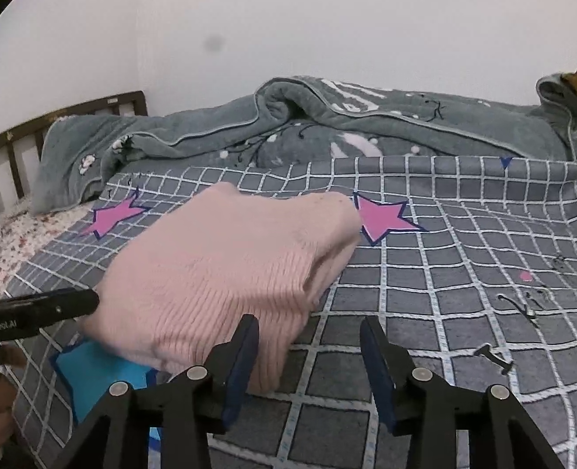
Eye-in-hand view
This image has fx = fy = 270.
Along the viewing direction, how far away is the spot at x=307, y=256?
Roughly 16.8 centimetres.
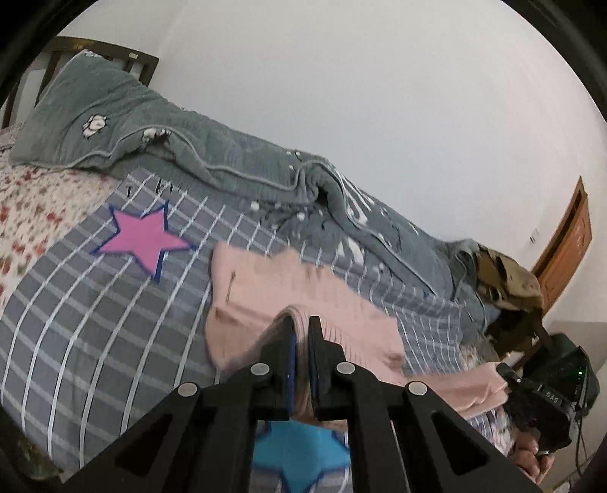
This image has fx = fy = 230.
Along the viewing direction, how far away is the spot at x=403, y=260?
Roughly 63.4 centimetres.
